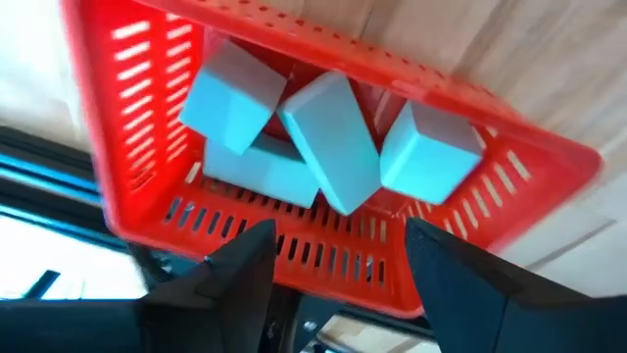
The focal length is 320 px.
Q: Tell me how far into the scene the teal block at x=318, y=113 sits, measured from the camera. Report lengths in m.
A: about 0.128 metres
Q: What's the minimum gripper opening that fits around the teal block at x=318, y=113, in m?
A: about 0.030 metres
